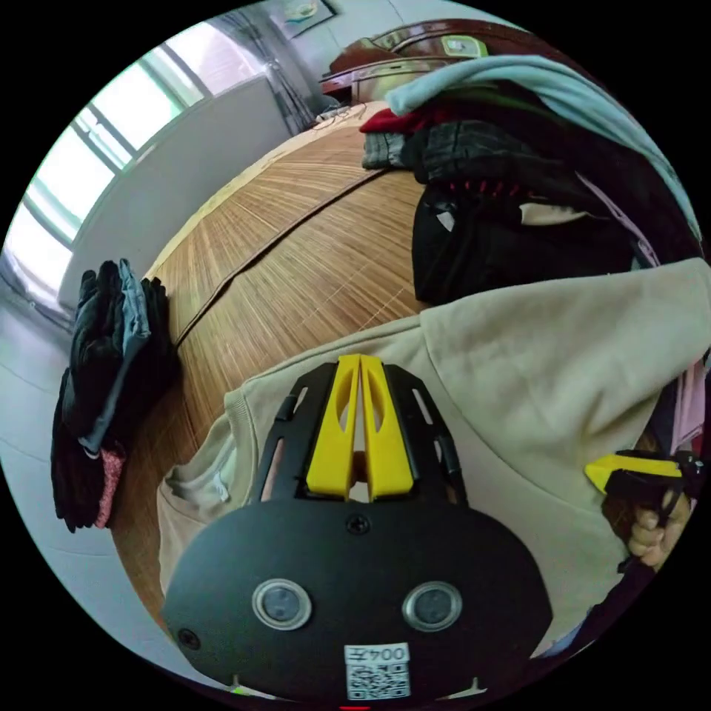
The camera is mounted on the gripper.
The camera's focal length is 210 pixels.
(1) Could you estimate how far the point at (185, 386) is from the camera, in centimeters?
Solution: 29.8
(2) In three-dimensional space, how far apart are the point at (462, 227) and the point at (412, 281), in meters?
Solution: 0.096
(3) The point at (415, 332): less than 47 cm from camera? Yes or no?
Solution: yes
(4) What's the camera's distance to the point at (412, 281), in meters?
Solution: 0.238
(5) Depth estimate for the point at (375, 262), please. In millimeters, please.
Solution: 262
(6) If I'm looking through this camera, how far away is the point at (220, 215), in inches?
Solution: 21.4
